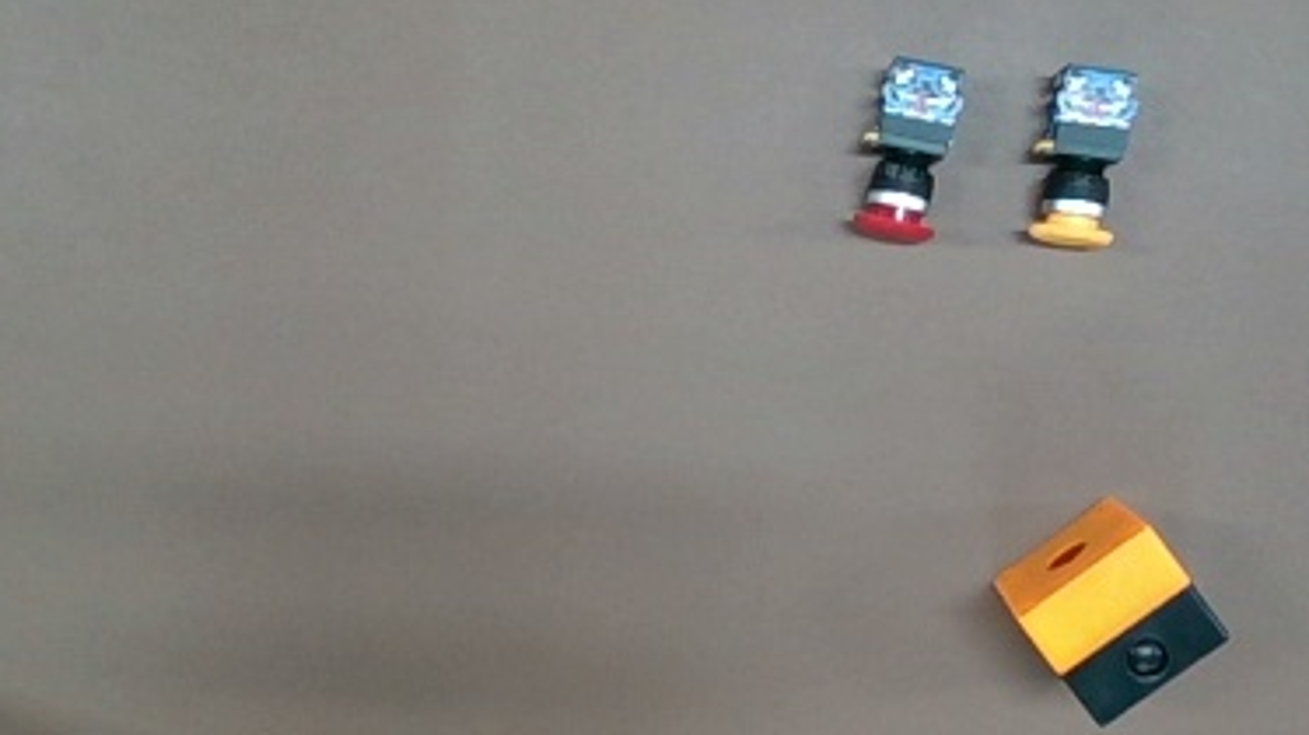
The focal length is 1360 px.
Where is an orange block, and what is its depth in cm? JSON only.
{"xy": [1104, 572], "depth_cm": 59.6}
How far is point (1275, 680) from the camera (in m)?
0.678
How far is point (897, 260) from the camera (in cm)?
64.8
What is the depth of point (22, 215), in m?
0.661
